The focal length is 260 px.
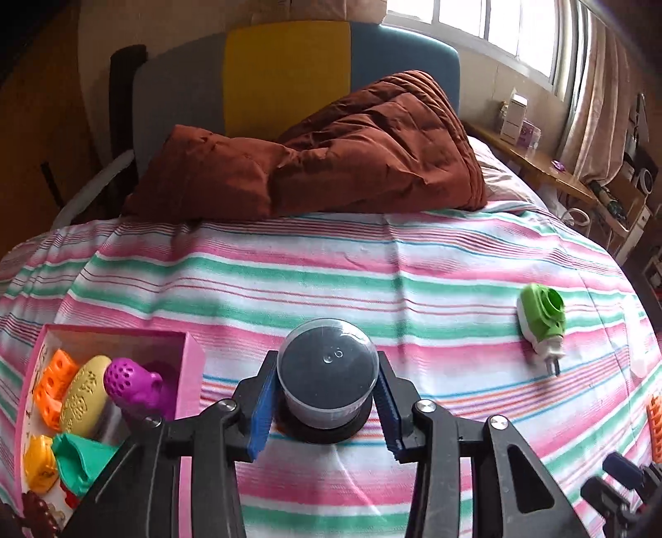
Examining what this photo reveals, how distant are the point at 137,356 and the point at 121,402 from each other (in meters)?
0.05

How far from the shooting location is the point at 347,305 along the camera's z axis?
195 millimetres

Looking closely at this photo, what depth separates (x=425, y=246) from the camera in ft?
0.78

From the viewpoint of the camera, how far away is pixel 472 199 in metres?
0.30

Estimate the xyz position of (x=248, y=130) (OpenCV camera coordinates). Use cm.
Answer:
(-23.3, -47.8, 63.7)

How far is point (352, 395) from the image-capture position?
0.09 meters

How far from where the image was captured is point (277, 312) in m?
0.19

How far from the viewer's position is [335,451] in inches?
4.95

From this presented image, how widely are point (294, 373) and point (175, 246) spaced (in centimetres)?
21.9

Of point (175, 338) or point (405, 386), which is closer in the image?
point (405, 386)

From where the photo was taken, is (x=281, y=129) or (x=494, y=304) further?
(x=281, y=129)

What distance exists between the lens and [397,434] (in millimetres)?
69

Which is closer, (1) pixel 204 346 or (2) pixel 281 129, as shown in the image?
(1) pixel 204 346

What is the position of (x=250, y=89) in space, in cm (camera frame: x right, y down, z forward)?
(-21.7, -58.0, 54.8)

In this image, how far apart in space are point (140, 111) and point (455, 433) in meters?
1.04

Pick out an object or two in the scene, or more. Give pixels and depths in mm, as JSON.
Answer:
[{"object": "pink box", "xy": [188, 360], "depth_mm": 126}, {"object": "brown quilt", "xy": [331, 157], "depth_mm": 237}]

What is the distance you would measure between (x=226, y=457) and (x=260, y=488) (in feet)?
0.27

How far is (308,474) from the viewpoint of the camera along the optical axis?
0.378ft
